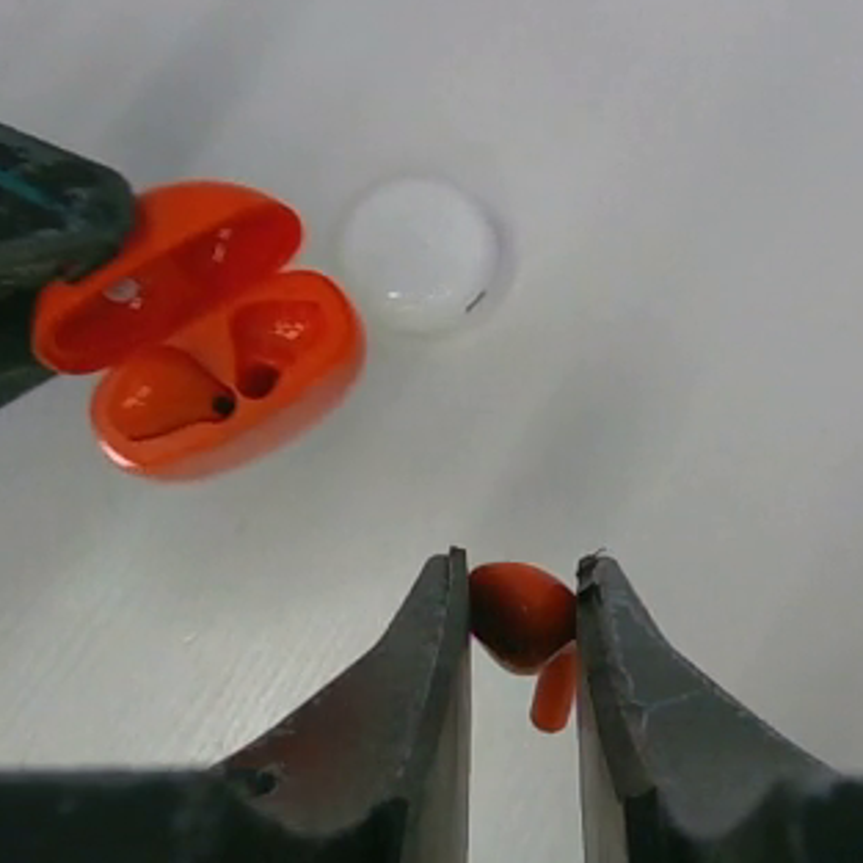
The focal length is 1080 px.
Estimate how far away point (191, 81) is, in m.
0.363
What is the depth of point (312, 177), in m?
0.350
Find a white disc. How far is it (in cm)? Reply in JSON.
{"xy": [417, 244], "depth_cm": 32.1}
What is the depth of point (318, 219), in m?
0.346
